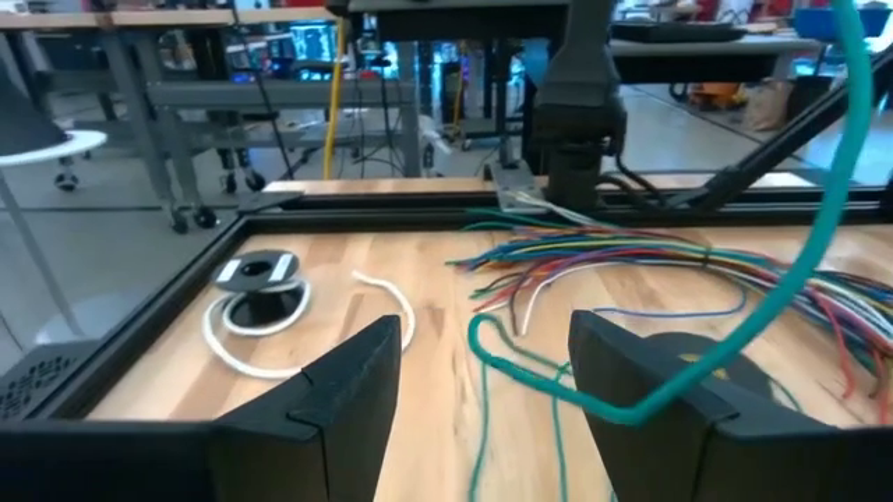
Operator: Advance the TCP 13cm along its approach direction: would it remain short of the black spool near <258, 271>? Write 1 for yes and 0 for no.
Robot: 1
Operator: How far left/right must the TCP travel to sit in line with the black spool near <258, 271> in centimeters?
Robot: left: 17.0
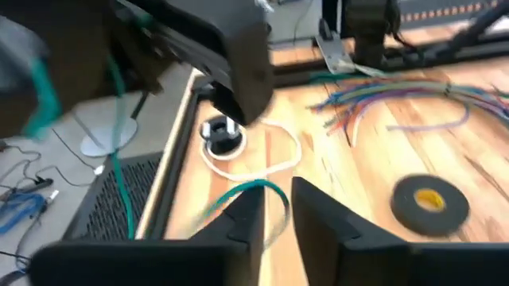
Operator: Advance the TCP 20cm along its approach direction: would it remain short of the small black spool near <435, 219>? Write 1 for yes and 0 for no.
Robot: 0
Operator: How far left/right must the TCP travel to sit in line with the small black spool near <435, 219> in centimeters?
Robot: right: 18.6
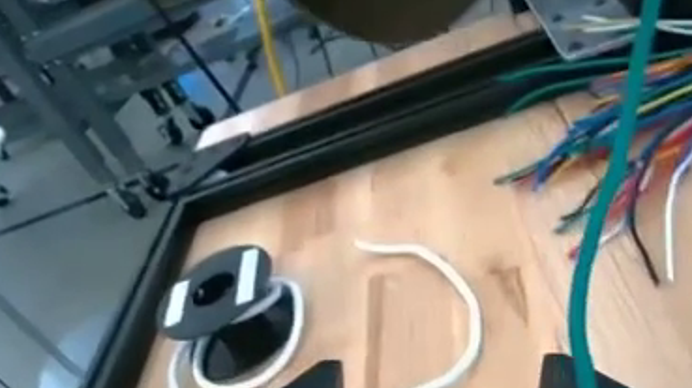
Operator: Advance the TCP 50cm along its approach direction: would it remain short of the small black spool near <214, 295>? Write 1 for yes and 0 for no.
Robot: 0
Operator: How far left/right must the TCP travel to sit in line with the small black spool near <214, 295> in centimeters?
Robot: left: 10.7
